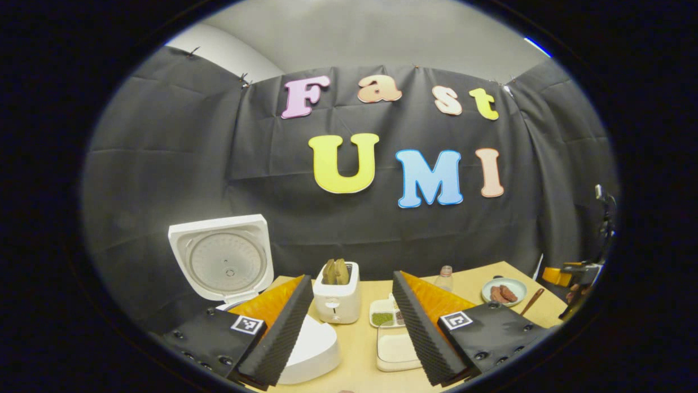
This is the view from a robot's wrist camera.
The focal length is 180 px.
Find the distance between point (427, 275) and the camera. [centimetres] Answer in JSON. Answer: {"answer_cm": 84.1}
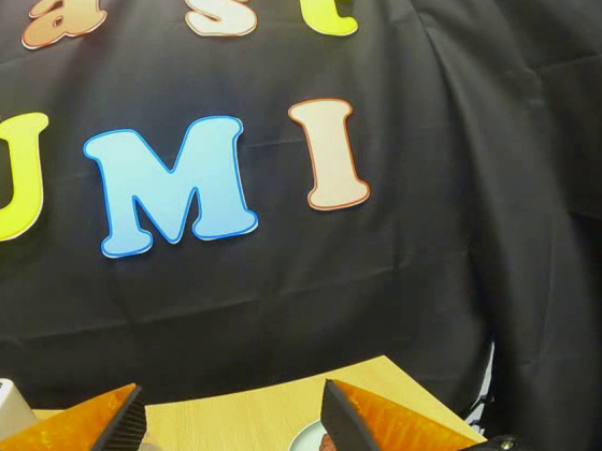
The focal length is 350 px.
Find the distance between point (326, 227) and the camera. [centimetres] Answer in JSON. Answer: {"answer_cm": 82.2}
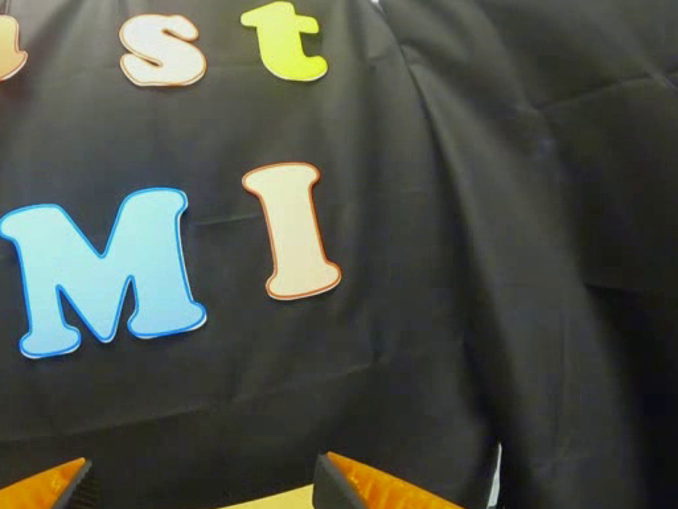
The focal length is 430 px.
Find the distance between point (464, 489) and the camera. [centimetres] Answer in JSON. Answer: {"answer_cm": 100.1}
